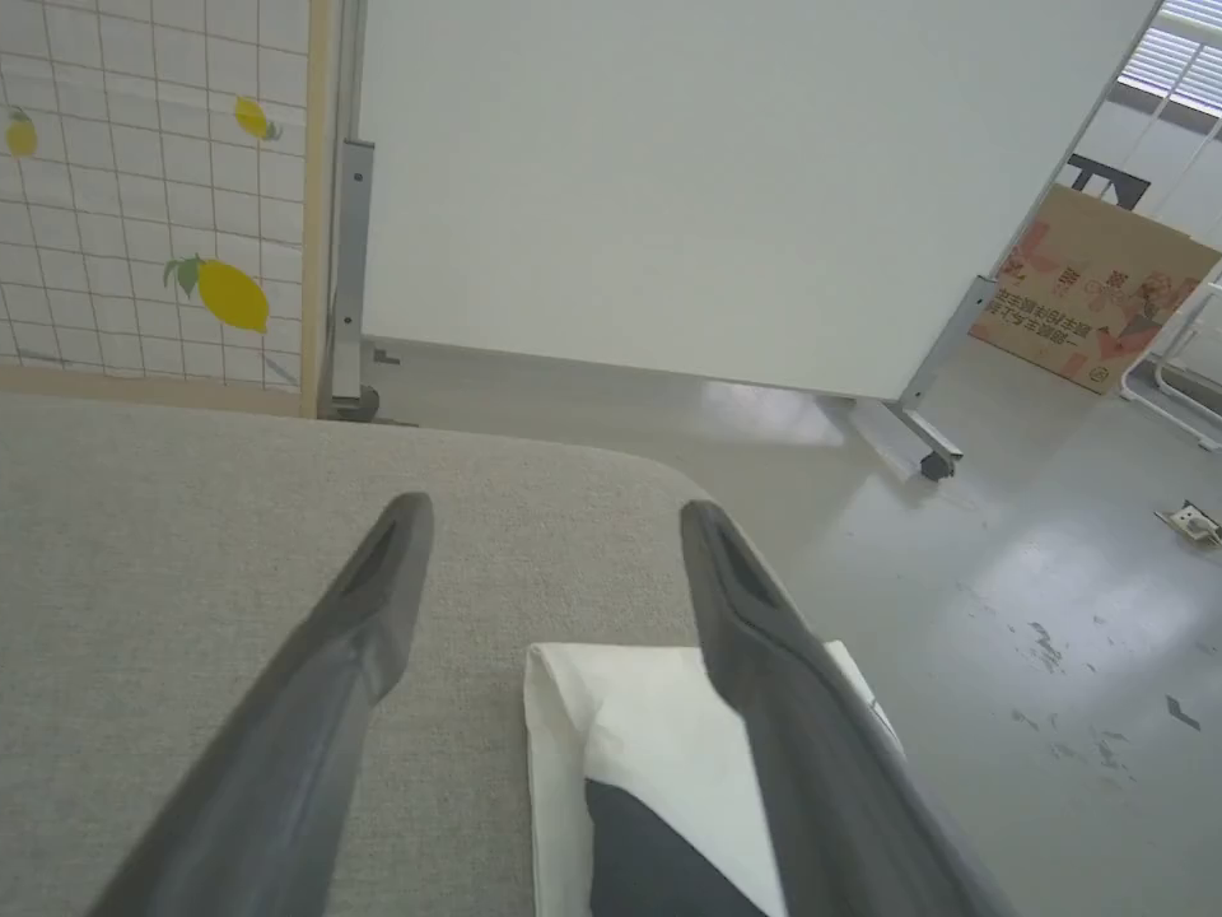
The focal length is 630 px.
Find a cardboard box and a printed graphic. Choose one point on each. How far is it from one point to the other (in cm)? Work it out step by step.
Cardboard box: at (1105, 269), depth ≈ 178.8 cm
Printed graphic: at (233, 297), depth ≈ 72.9 cm
Difference across the image ≈ 209.6 cm
Depth difference = 178.8 − 72.9 = 105.9 cm
Total distance = √(difference across the image² + depth difference²) = √(209.6² + 105.9²) = 234.8 cm
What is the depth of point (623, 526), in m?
0.354
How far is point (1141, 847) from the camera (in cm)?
65.7
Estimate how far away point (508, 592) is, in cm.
29.2
